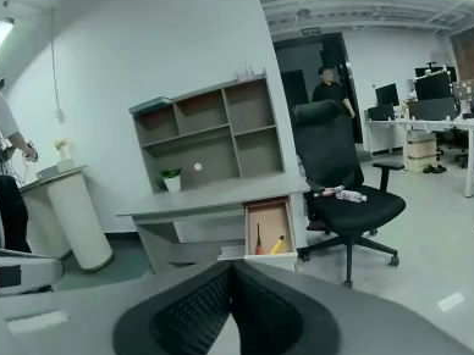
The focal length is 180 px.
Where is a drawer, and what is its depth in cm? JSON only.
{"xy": [268, 218], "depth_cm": 83.7}
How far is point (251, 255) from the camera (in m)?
0.670
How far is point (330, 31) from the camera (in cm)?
281.3
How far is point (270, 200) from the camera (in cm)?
81.0
